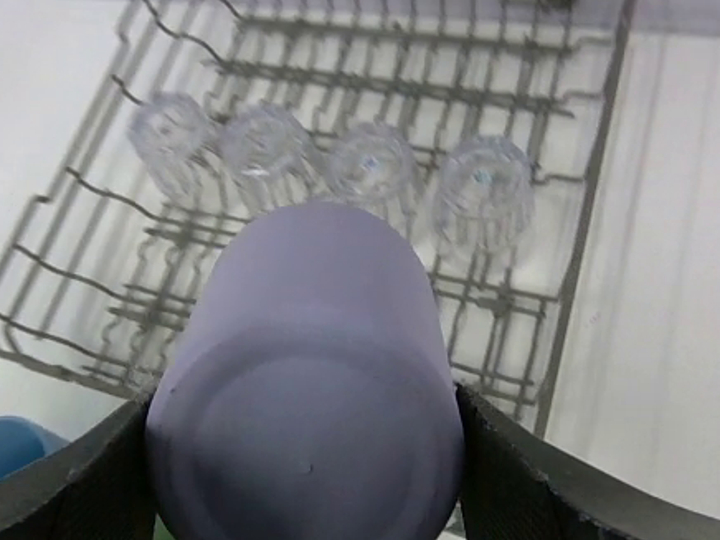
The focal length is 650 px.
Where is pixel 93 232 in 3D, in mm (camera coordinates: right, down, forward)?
(-259, -37, 614)

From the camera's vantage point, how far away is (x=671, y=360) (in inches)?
19.04

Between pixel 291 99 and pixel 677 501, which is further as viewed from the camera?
pixel 291 99

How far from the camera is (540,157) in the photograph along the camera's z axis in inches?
22.36

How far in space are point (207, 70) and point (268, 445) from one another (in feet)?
2.041

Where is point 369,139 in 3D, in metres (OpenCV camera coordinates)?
(0.006, -0.097, 0.491)

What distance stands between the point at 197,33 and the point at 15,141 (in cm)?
22.7

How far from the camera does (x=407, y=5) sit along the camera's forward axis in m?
0.644

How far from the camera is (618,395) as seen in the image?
1.572ft

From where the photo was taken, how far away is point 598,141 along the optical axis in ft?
1.659

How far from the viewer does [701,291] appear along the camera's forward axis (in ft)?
1.644

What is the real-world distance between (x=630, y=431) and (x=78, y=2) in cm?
73.2

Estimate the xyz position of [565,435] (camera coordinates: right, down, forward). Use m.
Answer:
(0.149, 0.121, 0.473)

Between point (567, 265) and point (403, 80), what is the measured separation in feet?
0.770

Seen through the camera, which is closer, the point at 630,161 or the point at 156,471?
the point at 156,471

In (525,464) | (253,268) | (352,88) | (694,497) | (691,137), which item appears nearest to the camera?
(525,464)

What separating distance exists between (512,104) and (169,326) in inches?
14.18

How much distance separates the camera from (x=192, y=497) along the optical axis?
0.116 metres

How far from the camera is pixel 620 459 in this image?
0.461 metres

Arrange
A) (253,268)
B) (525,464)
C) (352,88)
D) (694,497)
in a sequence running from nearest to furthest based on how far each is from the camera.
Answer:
(525,464)
(253,268)
(694,497)
(352,88)

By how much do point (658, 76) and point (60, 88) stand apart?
598 mm

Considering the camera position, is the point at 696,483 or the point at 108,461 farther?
the point at 696,483

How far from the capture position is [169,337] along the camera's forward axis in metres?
0.549
